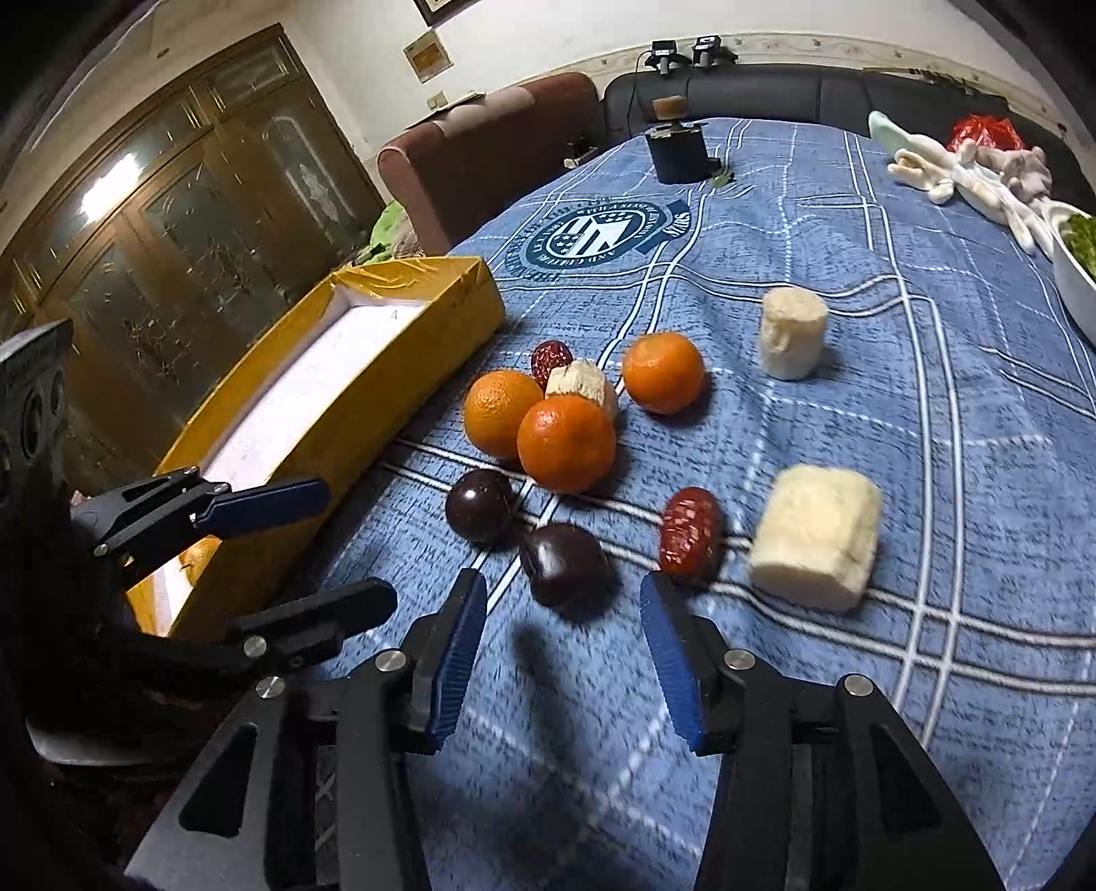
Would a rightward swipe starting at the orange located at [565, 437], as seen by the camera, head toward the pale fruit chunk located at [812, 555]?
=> Yes
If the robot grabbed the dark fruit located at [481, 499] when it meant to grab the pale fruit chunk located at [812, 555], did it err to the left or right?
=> Left
